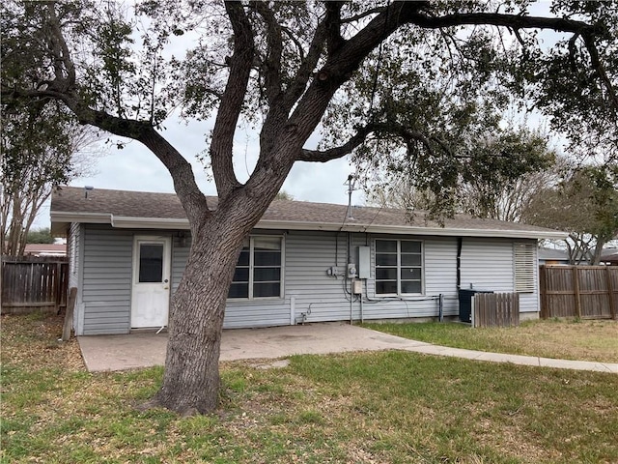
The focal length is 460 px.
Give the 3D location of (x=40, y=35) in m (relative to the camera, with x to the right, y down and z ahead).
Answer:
(-3.67, -2.68, 6.31)

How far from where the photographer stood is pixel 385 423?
4.60 meters

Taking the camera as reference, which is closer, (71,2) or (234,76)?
(234,76)

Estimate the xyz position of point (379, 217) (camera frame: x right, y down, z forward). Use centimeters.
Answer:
(199, -43, 1315)

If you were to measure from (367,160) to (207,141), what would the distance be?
297 centimetres

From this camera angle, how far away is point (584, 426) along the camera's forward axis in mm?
4703

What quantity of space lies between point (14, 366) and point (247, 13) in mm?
5790

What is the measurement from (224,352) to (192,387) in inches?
123

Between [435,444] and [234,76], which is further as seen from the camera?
[234,76]

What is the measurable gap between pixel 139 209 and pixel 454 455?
7816 millimetres

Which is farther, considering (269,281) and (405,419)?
(269,281)

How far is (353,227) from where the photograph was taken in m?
11.1

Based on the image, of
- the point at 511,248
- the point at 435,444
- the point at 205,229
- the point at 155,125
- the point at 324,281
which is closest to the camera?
the point at 435,444

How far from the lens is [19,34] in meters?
6.21

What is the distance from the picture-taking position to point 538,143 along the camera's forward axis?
25.7 ft

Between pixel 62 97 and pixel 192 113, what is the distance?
211cm

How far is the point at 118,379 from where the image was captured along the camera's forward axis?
19.1 ft

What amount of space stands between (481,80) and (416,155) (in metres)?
1.53

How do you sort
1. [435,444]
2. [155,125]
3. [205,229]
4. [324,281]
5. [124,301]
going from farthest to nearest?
[324,281] → [124,301] → [155,125] → [205,229] → [435,444]

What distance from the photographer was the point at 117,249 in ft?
30.1

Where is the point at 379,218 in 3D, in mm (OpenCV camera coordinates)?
(1929, -359, 12734)

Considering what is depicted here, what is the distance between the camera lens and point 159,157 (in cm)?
574

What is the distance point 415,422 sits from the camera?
4.62 metres
